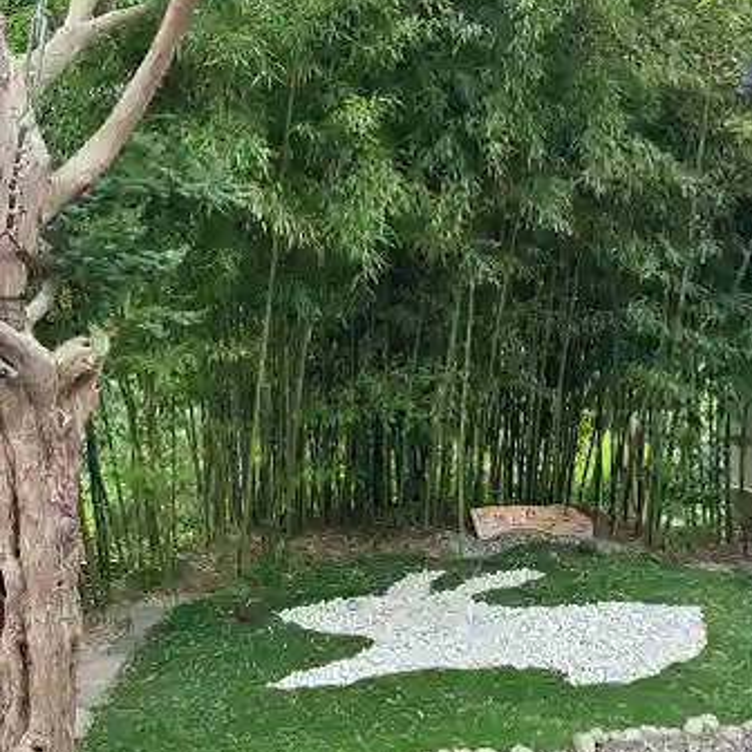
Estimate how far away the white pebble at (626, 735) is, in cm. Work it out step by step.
Edges: (610, 737), (641, 733)
Actual size ~ 8.0 cm
Size in pixels = sqrt((641 - 610)**2 + (737 - 733)**2) = 31 px
Focal length ~ 1100 px
Distance from the camera = focal length * actual size / size in pixels = 1100 * 8.0 / 31 = 283.9 cm
